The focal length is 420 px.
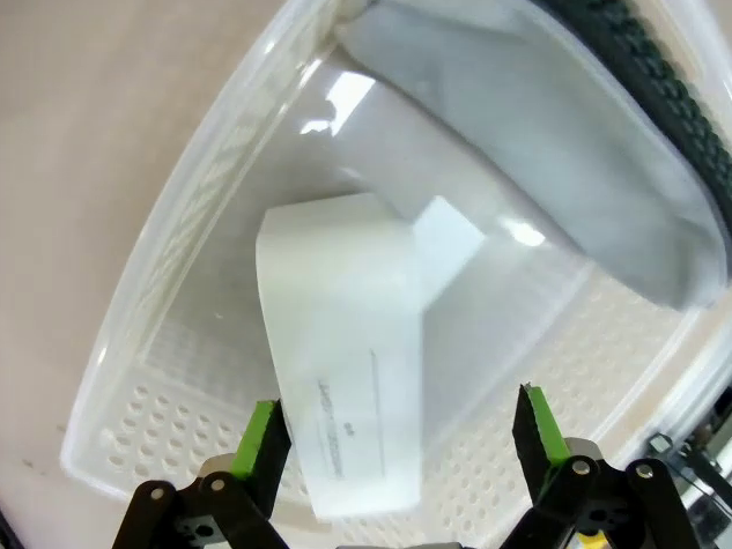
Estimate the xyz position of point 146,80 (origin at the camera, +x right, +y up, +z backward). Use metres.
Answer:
(-0.093, 0.082, -0.147)

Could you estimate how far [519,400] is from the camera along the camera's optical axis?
0.131 meters

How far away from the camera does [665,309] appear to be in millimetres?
168

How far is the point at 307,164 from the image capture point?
17.4cm

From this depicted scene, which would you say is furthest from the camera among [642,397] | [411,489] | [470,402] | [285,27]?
[642,397]

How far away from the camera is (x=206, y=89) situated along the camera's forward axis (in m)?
0.155

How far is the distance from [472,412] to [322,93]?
0.203 metres

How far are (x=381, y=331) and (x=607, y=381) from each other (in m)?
0.140

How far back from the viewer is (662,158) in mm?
108

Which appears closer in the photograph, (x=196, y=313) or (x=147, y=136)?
(x=147, y=136)

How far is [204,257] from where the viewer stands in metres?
0.180

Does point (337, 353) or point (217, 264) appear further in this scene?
point (217, 264)

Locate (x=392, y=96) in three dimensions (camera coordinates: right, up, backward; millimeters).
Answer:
(11, 76, -169)

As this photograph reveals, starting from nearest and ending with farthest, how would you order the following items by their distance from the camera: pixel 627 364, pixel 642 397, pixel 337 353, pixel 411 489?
pixel 337 353 < pixel 411 489 < pixel 627 364 < pixel 642 397

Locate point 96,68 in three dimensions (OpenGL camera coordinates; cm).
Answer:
(-11.6, 8.9, -13.9)

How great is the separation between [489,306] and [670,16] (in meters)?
0.221

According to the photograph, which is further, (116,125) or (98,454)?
(116,125)

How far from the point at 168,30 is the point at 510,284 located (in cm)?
20.9

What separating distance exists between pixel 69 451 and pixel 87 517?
0.619 ft

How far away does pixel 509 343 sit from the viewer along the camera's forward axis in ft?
0.772

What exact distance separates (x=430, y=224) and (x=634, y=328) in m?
0.119

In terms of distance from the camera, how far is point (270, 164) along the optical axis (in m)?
0.171

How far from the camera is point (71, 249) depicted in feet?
0.544
